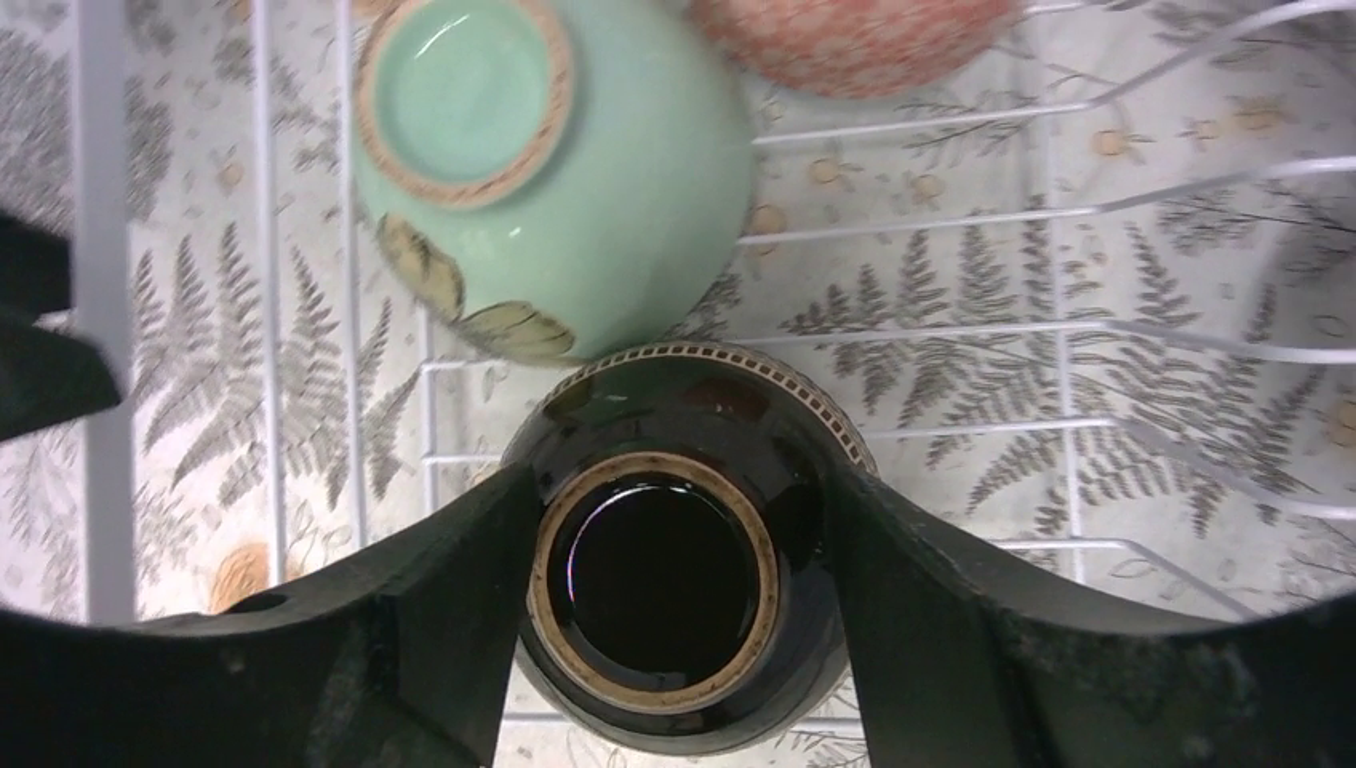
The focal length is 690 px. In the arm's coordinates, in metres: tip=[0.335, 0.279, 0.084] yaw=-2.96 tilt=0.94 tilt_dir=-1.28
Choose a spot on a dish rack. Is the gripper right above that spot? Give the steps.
Dish rack: at (99, 240)
Going straight down, the gripper lands at: (680, 476)
Offset right in the image ~ -0.109 m
Offset up in the image ~ 0.048 m
Image right, in the arm's axes = (cos(yaw), sin(yaw)) = (cos(-2.96), sin(-2.96)) = (-0.984, -0.181)
Image up, in the arm's axes = (-sin(yaw), cos(yaw)) = (0.181, -0.984)
Move = offset right * image right + offset up * image up = -0.109 * (-0.984, -0.181) + 0.048 * (0.181, -0.984) = (0.116, -0.028) m
New position = tip + move = (0.335, 0.279) + (0.116, -0.028) = (0.451, 0.251) m
Length of the move = sqrt(0.116**2 + (-0.028)**2) = 0.119 m
Lined up (within 0.02 m)? 0.119 >= 0.02, so no
